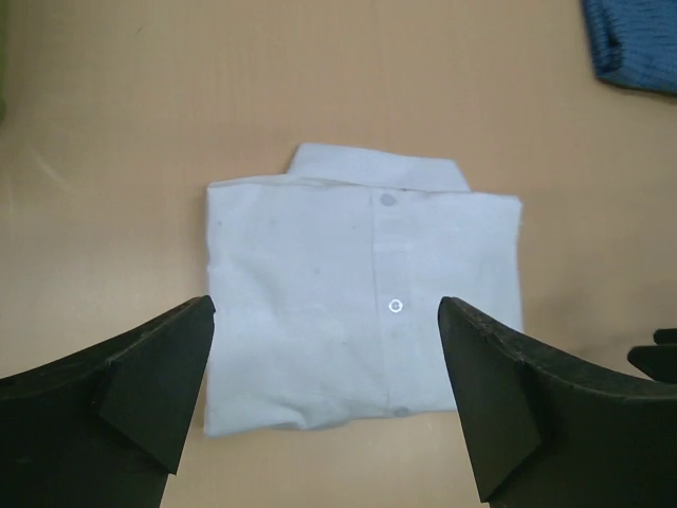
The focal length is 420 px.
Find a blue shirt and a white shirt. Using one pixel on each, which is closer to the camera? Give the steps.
Blue shirt: pixel (635, 43), depth: about 47.6 cm
White shirt: pixel (365, 291), depth: about 33.3 cm
Compare the depths: 33.3 < 47.6
Closer to the camera: white shirt
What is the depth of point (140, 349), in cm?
9.7
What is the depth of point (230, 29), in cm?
36.5
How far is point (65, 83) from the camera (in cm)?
31.5
